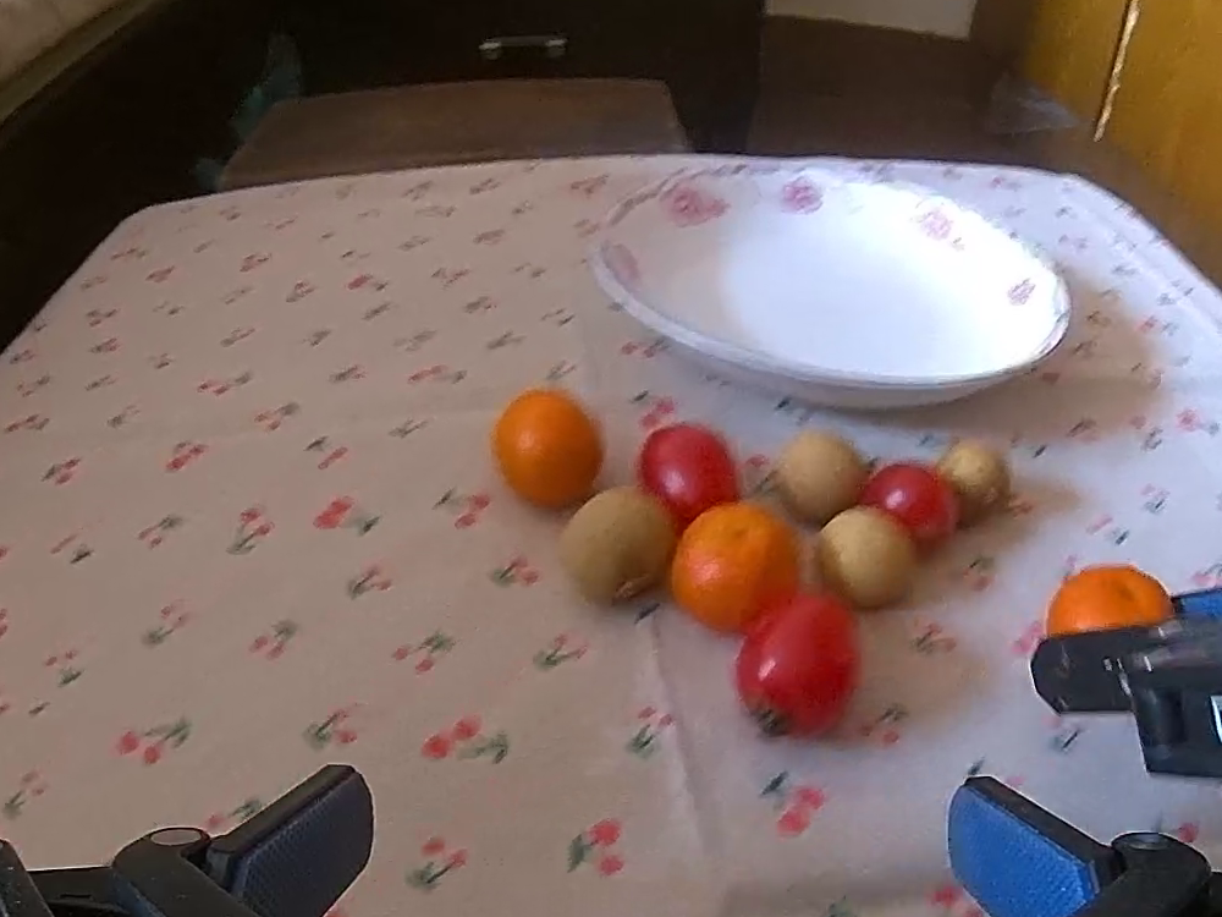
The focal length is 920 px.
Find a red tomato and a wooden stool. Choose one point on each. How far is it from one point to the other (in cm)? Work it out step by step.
Red tomato: pixel (802, 649), depth: about 20.8 cm
Wooden stool: pixel (502, 119), depth: about 51.0 cm
Offset across the image: about 32.7 cm
Depth offset = 51.0 - 20.8 = 30.2 cm
Straight-line distance = sqrt(offset across the image^2 + depth offset^2) = sqrt(32.7^2 + 30.2^2) = 44.5 cm
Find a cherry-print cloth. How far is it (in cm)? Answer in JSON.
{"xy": [218, 544], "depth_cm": 25.0}
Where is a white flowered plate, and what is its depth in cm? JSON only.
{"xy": [823, 285], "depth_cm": 36.9}
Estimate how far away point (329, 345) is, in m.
0.329
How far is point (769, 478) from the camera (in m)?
0.288
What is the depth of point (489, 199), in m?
0.432
